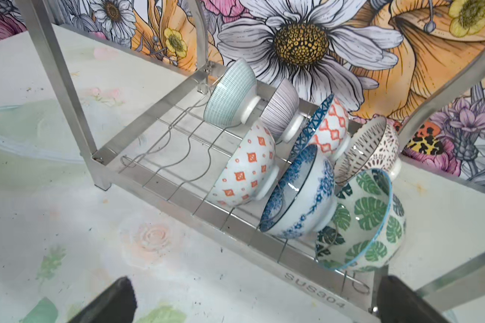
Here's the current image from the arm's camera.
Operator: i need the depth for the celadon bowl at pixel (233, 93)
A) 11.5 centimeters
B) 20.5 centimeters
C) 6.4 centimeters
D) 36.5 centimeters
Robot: D)
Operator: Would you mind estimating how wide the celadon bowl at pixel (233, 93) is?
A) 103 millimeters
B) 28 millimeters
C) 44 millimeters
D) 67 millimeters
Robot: D)
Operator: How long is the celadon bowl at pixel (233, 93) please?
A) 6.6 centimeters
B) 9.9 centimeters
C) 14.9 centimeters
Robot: B)
